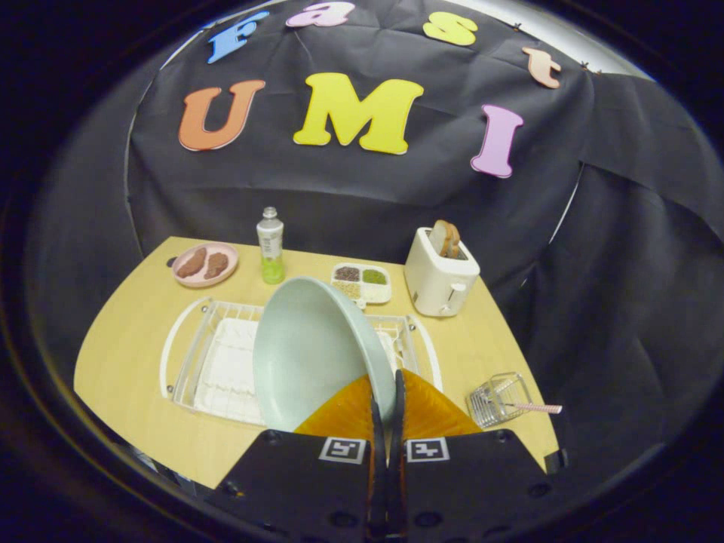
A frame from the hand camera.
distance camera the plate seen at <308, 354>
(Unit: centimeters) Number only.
20.9
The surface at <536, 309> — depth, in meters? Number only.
0.842
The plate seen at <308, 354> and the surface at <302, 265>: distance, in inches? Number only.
21.1
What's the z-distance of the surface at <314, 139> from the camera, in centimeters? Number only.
60.7
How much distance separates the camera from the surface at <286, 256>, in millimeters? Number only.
752
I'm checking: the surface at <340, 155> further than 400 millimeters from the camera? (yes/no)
yes
